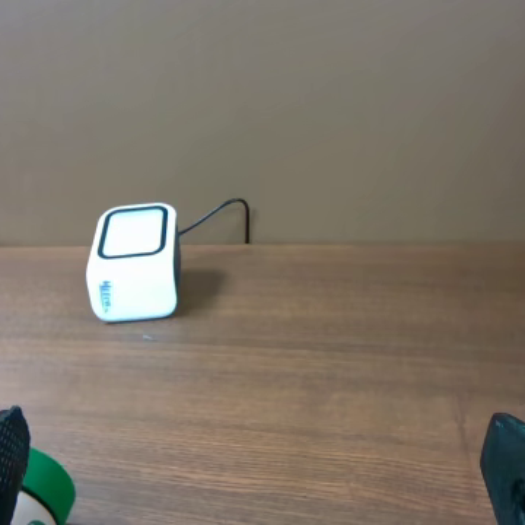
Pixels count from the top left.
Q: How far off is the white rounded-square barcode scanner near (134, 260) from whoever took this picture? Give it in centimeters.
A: Roughly 48.3 centimeters.
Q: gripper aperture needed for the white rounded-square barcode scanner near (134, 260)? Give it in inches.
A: Roughly 3.7 inches.
